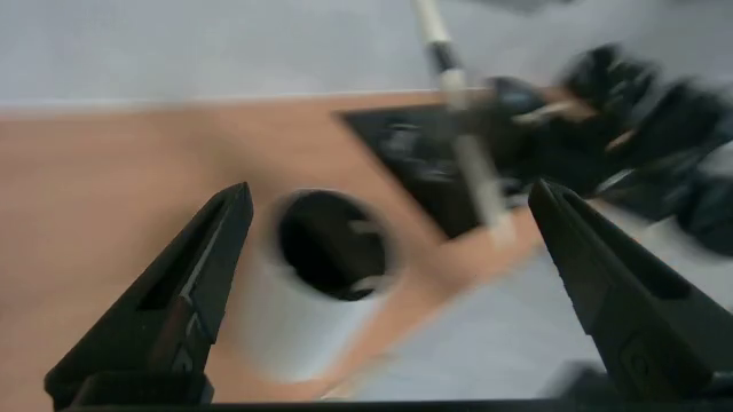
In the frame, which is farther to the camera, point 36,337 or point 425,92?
point 425,92

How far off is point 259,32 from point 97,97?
321 millimetres

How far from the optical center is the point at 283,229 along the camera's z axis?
0.361 m

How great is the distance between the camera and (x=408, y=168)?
92.0cm

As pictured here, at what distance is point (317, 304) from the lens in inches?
13.52

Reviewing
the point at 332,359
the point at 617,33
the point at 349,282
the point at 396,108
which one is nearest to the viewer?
the point at 349,282

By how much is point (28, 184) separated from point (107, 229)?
4.74 inches

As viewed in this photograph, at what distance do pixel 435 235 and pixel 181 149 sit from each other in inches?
20.52

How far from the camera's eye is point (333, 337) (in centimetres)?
40.3

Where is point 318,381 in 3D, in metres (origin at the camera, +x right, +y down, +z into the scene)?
(-0.063, 0.231, 0.489)

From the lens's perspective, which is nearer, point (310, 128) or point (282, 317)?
point (282, 317)

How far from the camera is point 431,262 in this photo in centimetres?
73.6

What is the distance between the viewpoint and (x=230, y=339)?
45.3 centimetres

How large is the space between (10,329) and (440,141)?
0.970m

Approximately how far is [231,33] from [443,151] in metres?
0.616

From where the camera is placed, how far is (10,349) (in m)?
0.374

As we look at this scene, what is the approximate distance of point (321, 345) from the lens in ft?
1.346

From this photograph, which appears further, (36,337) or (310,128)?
(310,128)

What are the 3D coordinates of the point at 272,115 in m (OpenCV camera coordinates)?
(-0.211, -0.209, 0.830)

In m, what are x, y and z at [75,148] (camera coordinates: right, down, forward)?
(-0.446, -0.091, 0.559)

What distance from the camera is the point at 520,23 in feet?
3.651

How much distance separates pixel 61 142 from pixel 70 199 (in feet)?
0.384

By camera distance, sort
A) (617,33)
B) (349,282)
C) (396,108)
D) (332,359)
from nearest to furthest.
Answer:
(349,282), (332,359), (396,108), (617,33)
